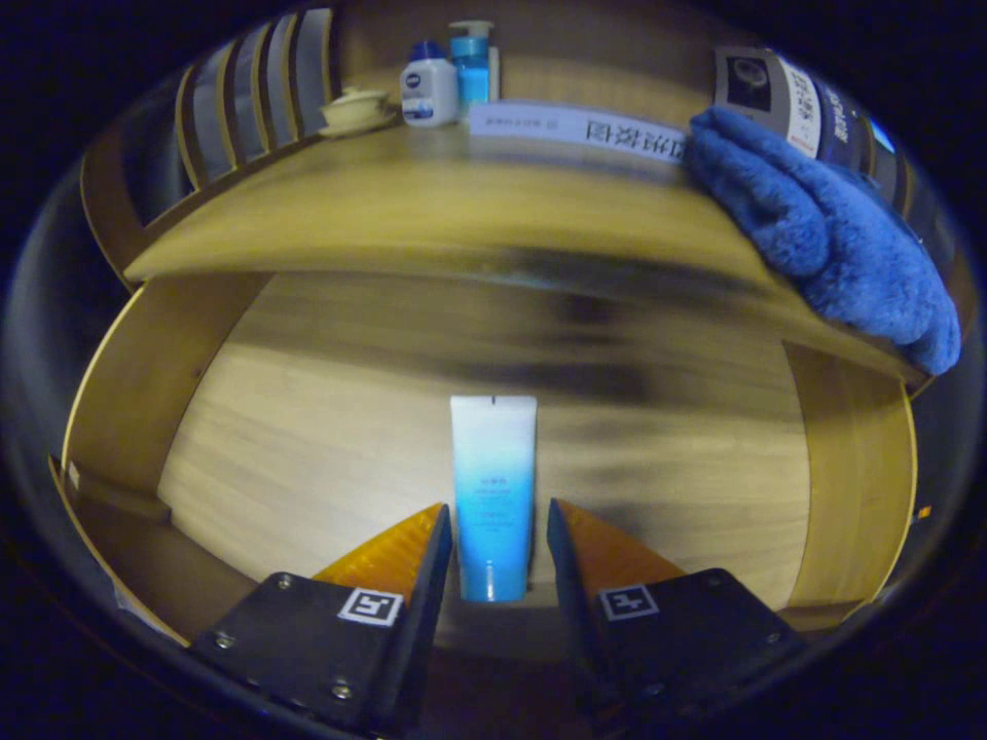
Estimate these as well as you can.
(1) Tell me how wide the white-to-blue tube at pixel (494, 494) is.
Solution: 3.3 centimetres
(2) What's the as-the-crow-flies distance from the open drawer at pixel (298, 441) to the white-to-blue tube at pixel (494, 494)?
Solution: 11.9 centimetres
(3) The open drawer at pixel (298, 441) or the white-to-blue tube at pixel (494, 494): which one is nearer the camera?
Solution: the white-to-blue tube
